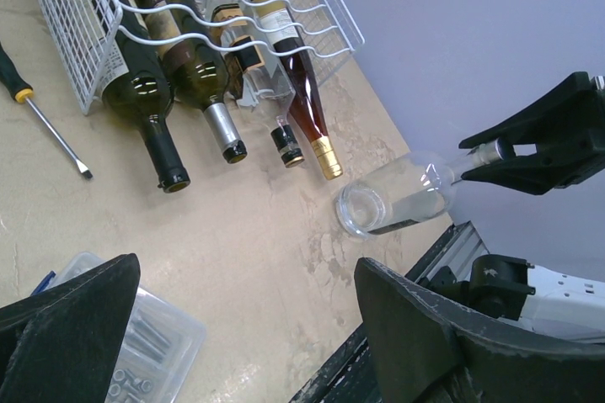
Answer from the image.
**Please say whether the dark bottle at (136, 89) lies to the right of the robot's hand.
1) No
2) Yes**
1

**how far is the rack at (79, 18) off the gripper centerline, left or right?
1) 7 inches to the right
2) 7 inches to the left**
2

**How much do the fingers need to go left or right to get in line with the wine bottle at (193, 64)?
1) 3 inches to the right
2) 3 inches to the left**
2

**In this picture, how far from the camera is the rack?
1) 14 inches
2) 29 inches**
1

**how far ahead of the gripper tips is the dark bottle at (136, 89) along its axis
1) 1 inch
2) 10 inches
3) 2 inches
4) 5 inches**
2

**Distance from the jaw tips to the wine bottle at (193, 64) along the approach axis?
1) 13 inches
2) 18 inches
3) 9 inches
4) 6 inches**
1

